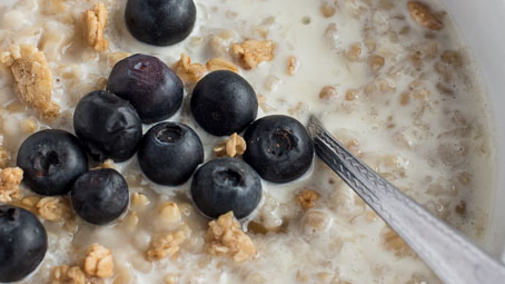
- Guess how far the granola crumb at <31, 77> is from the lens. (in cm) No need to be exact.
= 36
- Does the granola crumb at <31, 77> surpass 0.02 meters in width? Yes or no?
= no
